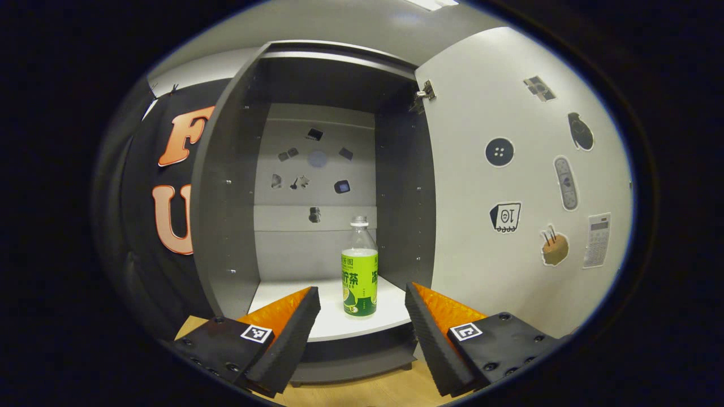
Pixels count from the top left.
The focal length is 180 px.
Q1. How far off is the spot at (436, 264) from whoever took this picture? (in millimeters) Digits only.
A1. 286

Q2. How far off is the spot at (285, 103) from whoever took this picture? (in millimeters) Digits only.
A2. 461

Q3. How far off is the spot at (364, 117) from whoever took this picture? (in millimeters) Digits only.
A3. 550

